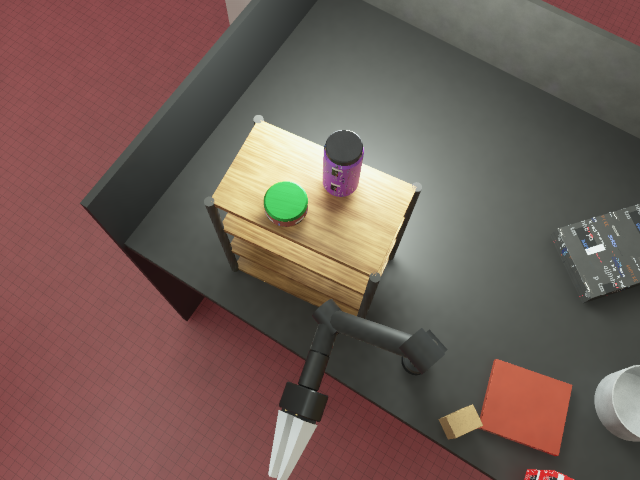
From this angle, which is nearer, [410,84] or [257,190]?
[257,190]

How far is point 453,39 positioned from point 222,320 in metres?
1.376

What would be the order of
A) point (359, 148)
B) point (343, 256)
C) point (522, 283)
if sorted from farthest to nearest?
point (522, 283)
point (343, 256)
point (359, 148)

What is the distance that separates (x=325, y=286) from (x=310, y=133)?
52.3 cm

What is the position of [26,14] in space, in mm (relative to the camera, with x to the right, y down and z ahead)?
(-1456, -1119, 2930)

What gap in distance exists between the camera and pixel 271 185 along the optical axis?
1.167 meters

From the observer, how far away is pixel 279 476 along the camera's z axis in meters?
1.079

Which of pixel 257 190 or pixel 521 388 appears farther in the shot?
pixel 521 388

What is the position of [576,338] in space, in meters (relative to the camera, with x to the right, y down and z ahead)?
(0.651, 0.250, 1.498)

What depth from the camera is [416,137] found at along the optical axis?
1.697m

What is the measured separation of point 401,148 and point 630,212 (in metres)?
0.631

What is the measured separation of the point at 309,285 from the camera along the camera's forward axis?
138.0cm

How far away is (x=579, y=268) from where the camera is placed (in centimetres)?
150.8

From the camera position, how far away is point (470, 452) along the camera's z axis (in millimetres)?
1399

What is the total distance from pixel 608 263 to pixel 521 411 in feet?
1.465

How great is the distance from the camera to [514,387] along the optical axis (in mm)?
1432

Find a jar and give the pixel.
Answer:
(342, 162)

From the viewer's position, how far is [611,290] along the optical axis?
4.885ft
